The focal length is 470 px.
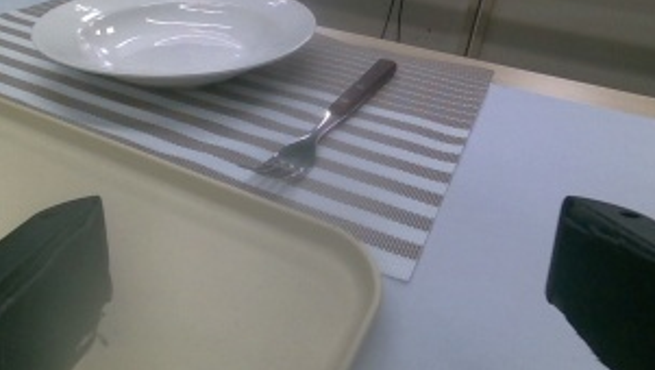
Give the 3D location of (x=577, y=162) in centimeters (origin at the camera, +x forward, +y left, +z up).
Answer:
(30.2, -15.1, 1.4)

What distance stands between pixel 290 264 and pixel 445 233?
0.262 ft

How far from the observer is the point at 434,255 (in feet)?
0.729

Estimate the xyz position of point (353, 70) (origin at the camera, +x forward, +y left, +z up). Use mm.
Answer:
(387, -20, 93)

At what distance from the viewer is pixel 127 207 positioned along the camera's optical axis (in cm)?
22.2

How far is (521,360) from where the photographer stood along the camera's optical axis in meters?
0.181

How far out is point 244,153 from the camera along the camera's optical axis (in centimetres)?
27.7

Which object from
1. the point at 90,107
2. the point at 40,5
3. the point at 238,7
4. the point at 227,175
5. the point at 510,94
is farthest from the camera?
the point at 40,5

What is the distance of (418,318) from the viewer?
0.192 metres

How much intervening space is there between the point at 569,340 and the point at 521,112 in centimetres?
20.1

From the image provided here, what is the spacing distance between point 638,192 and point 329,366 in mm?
216

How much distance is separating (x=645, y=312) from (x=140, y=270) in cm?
17.3

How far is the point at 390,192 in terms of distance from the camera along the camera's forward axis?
25.8 centimetres

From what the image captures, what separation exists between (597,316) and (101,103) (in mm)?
314

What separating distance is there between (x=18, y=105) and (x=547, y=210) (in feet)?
1.020

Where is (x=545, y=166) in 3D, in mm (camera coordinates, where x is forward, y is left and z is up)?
(294, -129, 11)

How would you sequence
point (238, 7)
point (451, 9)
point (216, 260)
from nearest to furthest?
point (216, 260) → point (238, 7) → point (451, 9)

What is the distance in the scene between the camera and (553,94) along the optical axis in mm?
425

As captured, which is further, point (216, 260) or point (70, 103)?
point (70, 103)

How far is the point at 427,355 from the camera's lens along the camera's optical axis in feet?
0.585

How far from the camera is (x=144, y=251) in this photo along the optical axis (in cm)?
20.1

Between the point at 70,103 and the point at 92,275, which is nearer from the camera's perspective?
the point at 92,275

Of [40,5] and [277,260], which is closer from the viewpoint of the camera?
[277,260]
